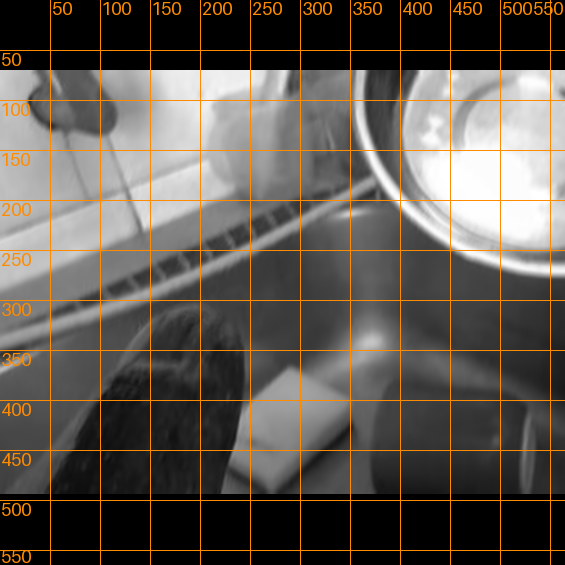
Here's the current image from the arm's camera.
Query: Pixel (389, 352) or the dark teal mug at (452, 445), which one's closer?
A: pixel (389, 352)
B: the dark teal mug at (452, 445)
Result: B
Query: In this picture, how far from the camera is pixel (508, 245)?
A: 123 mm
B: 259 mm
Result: B
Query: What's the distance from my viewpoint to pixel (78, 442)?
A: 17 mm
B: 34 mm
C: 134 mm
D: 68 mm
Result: D
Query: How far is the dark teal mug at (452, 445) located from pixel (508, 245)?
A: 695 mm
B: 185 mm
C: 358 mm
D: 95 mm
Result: B
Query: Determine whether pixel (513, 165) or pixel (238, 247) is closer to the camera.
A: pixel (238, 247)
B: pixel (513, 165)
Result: B
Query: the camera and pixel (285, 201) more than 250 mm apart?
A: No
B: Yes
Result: B
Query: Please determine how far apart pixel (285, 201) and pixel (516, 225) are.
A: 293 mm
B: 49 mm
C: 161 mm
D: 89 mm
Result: A
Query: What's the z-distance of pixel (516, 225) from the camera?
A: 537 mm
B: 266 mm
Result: B
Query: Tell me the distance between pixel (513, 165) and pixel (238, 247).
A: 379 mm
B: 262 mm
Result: B
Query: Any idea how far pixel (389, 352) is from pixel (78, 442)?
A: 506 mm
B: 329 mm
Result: A
